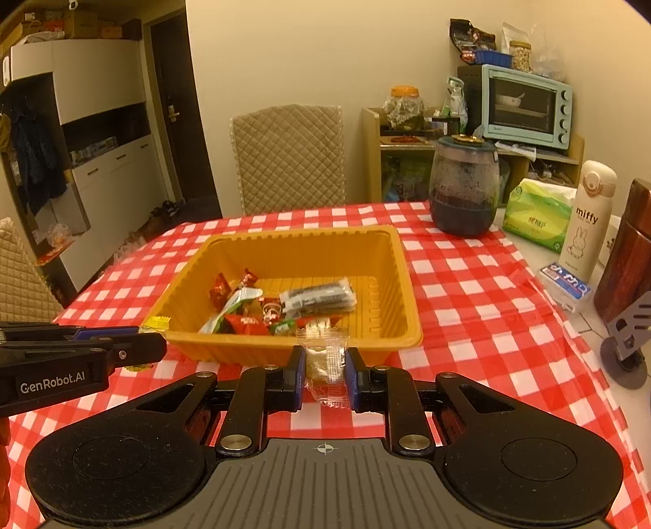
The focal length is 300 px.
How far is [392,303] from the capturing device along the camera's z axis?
31.1cm

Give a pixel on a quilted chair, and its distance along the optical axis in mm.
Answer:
(289, 157), 1079 mm

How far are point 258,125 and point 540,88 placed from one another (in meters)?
1.112

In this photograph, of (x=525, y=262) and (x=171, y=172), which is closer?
(x=525, y=262)

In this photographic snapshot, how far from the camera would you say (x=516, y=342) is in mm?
288

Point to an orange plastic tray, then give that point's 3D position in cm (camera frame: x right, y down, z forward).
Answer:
(403,265), at (8.4, -1.7, 31.8)

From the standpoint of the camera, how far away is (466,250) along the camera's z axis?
0.443 metres

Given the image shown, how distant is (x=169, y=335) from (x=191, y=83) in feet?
10.165

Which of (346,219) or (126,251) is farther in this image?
(126,251)

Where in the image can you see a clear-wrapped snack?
(326,358)

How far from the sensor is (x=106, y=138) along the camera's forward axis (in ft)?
6.439

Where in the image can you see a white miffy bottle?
[586,216]

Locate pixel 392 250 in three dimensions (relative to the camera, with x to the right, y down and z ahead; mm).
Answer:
(79, -36, 348)

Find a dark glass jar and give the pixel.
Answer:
[464,187]

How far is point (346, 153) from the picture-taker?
126.0 centimetres

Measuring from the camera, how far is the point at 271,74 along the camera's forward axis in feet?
3.528

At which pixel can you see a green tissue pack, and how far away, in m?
[537, 216], 0.439 m

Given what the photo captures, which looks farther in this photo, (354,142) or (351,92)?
(354,142)

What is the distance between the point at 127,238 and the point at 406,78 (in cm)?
240.9

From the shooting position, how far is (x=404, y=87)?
3.217 feet

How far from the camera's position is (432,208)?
499 millimetres

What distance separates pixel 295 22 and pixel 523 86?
958mm

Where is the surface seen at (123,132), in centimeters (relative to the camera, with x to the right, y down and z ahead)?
(-190.8, -141.0, 215.8)
